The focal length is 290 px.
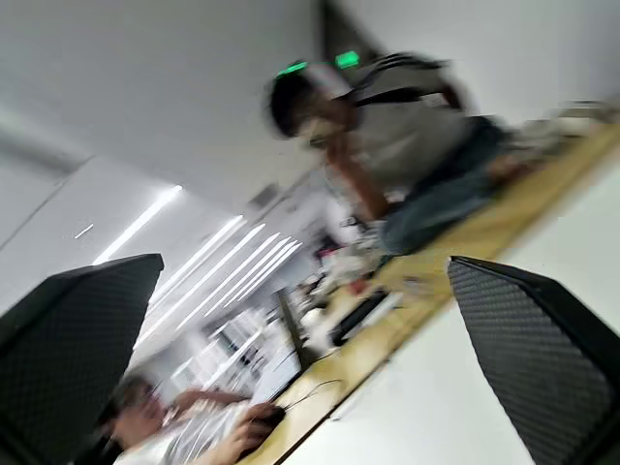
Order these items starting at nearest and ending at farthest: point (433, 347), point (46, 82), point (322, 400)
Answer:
1. point (433, 347)
2. point (322, 400)
3. point (46, 82)

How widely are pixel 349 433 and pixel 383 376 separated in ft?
0.305

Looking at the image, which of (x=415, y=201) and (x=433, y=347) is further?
(x=415, y=201)

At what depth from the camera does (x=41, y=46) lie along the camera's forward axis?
1384 mm

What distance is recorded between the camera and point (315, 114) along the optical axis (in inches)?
35.53

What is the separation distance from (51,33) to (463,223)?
2.015 m

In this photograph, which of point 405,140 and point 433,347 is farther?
point 405,140

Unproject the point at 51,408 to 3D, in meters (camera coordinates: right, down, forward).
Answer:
(-0.045, 0.028, 0.051)

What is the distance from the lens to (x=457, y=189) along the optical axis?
84.7cm

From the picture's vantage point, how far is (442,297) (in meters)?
0.498

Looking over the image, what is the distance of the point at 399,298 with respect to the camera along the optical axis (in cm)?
66.2

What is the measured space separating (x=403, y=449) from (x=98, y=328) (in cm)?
31.2

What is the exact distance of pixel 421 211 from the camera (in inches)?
34.94

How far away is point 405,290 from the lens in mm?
657

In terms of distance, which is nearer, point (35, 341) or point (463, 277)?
point (35, 341)

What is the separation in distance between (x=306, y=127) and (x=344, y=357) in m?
0.673

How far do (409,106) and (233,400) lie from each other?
126.6 cm

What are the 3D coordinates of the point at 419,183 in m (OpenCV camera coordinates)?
(0.386, -0.228, 1.032)

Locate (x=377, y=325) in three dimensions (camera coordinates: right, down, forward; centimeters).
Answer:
(14.6, 16.8, 64.0)

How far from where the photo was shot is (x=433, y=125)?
38.09 inches

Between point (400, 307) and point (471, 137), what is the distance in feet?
2.344

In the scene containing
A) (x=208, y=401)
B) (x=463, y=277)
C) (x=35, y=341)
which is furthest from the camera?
(x=208, y=401)

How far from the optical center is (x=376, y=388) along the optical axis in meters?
0.418
